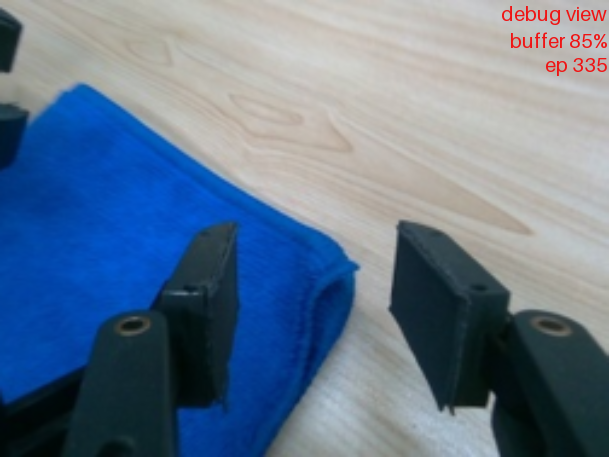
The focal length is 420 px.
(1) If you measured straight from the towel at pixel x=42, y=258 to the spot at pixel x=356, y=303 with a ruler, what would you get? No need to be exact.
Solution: Just about 11 cm.
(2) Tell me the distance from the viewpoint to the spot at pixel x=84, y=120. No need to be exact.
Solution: Somewhere near 17 cm.
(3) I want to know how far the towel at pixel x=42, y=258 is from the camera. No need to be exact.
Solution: Looks like 14 cm.
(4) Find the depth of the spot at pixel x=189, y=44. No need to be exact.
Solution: Looks like 20 cm.
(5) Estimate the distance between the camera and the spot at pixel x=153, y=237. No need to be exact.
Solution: Looks like 14 cm.
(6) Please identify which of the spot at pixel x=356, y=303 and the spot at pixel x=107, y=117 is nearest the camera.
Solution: The nearer one is the spot at pixel x=356, y=303.
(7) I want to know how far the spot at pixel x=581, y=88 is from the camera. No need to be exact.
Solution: Maybe 18 cm.
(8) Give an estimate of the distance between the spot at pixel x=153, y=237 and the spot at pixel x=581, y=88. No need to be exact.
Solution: Around 19 cm, point to point.
